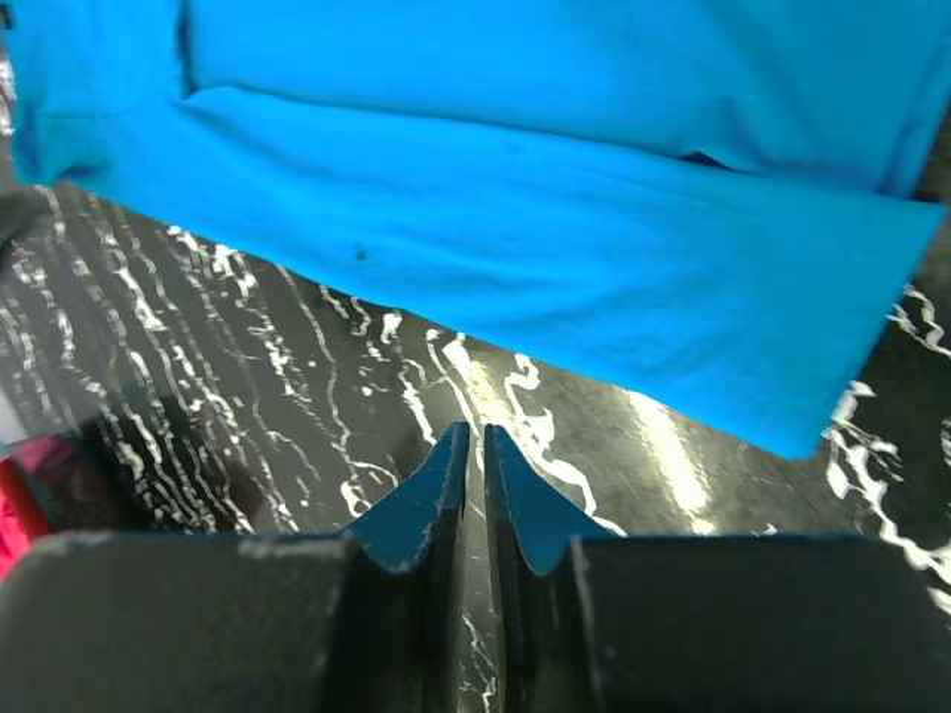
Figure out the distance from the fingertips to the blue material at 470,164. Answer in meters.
Approx. 0.174 m.
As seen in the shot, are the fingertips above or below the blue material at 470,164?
Below.
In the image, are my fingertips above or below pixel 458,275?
Below.
